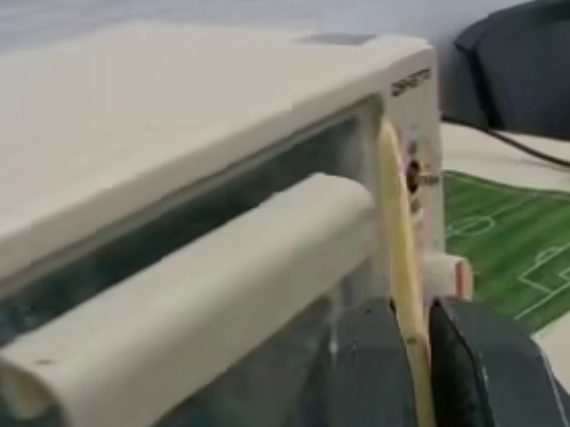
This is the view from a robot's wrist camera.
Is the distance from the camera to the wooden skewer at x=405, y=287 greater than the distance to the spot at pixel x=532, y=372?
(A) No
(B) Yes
(B)
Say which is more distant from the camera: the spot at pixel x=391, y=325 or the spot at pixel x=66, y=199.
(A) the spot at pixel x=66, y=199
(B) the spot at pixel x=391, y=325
(A)
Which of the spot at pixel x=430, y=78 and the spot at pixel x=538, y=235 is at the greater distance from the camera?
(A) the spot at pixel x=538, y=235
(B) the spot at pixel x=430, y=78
(A)
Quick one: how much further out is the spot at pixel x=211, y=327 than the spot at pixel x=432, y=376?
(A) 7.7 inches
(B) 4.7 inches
(B)
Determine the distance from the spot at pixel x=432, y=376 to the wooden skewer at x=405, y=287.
0.8 inches
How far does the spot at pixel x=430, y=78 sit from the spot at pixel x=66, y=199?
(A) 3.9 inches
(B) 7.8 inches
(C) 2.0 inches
(B)
